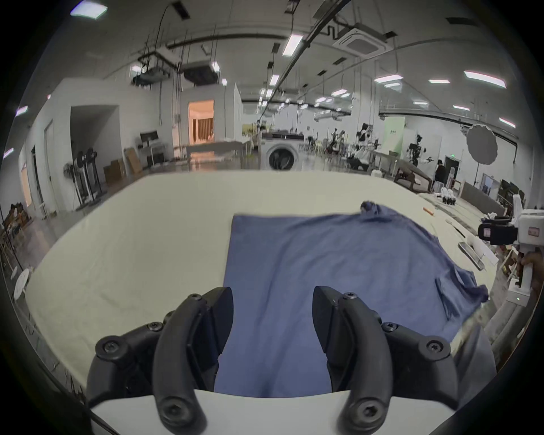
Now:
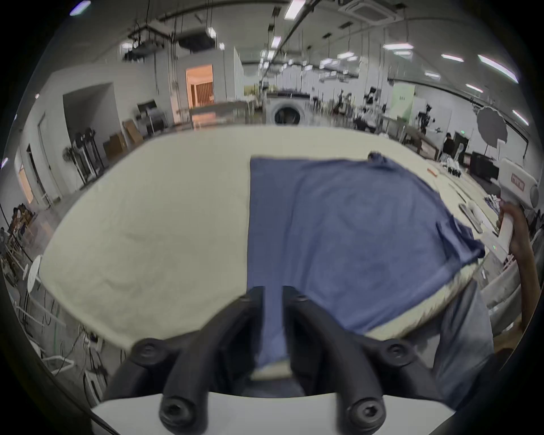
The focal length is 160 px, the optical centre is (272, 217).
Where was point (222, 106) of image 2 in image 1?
[219, 145]
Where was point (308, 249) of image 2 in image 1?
[283, 336]
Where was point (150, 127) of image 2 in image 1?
[151, 158]
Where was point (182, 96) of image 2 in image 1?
[184, 130]
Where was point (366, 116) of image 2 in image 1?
[358, 154]
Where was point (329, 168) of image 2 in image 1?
[317, 227]
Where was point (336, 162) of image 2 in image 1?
[325, 219]
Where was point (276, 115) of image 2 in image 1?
[271, 157]
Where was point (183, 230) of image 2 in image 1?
[155, 301]
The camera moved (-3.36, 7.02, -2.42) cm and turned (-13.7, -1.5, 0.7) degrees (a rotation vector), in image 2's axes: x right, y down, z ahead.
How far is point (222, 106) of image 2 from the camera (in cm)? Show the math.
Match in image 1: (219, 145)
Lens distortion: too large to triangulate
Depth ≈ 156.7 cm
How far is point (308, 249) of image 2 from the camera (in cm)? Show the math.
Match in image 1: (283, 336)
Lens distortion: too large to triangulate
Depth ≈ 24.7 cm
